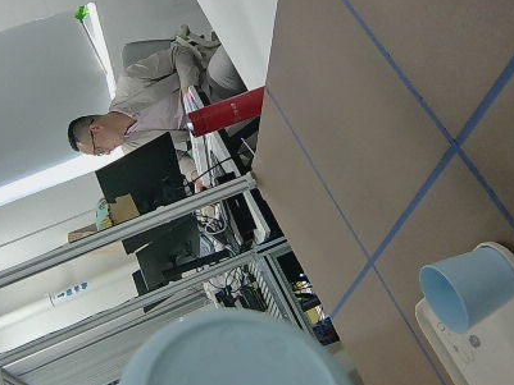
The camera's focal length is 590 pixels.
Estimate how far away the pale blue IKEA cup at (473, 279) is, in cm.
66.9
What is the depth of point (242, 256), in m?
2.077
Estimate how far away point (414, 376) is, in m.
1.012
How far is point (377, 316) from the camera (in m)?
1.073
